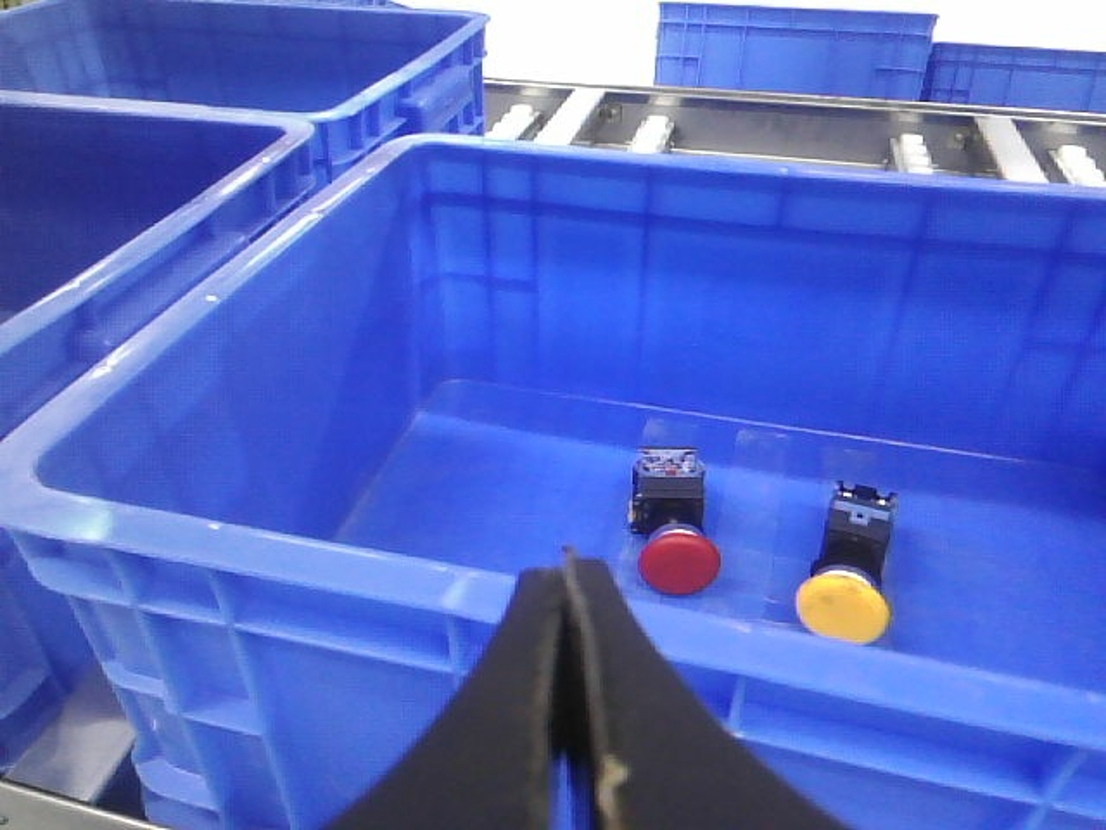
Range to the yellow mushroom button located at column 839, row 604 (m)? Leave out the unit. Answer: 0.355
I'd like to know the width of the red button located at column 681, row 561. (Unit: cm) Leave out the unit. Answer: 3.6
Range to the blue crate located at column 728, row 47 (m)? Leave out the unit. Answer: 1.083
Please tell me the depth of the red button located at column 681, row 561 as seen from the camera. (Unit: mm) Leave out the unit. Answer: 380
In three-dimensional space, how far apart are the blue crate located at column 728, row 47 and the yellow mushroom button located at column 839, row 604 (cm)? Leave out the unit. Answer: 90.7
